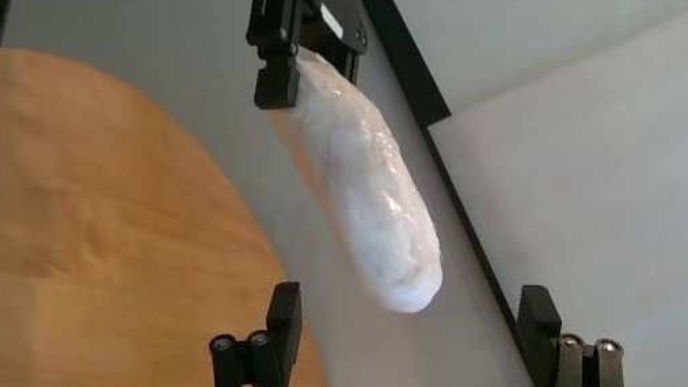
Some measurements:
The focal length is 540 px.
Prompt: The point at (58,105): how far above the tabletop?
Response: Its height is 0.0 inches.

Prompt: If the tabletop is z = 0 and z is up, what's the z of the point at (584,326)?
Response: It's 12.7 inches up.

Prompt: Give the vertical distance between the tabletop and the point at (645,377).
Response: It's 13.9 inches up.

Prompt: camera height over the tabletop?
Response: It's 9.0 inches up.

